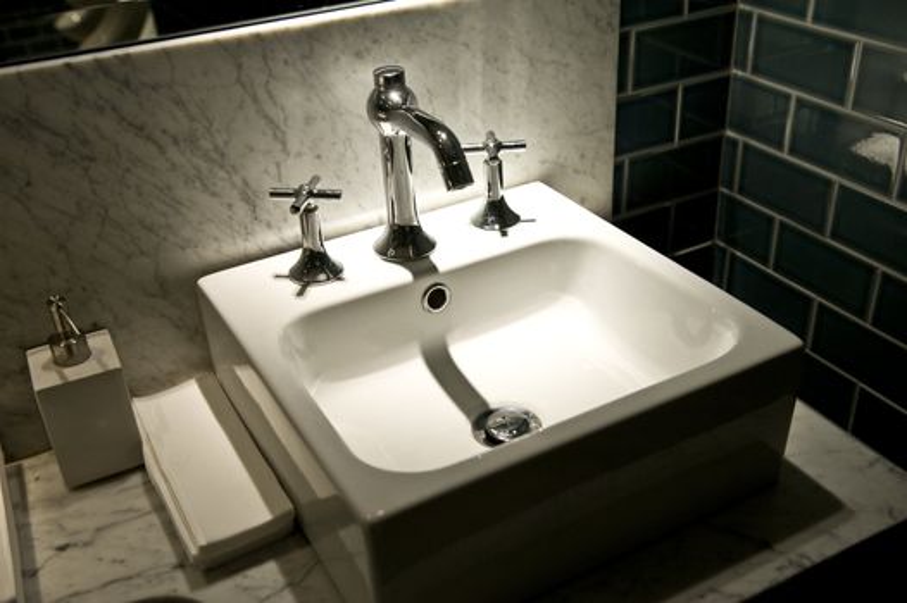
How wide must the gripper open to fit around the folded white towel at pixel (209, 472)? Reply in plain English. It measures about 0.3 feet.
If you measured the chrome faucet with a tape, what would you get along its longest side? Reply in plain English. 0.6 feet.
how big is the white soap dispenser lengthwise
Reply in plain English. That's around 0.5 feet.
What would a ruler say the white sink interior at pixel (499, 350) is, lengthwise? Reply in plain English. Probably 1.3 feet.
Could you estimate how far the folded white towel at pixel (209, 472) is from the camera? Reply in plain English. 4.4 feet or so.
